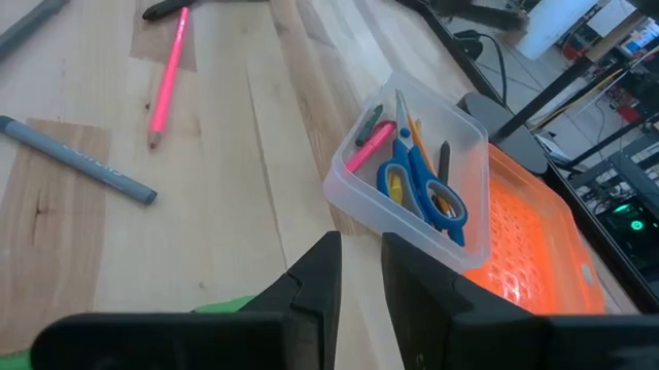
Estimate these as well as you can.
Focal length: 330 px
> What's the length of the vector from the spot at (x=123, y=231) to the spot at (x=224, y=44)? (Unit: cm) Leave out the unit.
20.7
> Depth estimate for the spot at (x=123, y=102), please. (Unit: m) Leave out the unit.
0.213
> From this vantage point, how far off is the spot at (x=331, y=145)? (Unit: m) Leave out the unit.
0.294
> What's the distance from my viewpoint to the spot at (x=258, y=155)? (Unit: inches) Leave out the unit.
9.6
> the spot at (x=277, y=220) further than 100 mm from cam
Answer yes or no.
Yes.
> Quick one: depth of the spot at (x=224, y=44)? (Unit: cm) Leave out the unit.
30.5
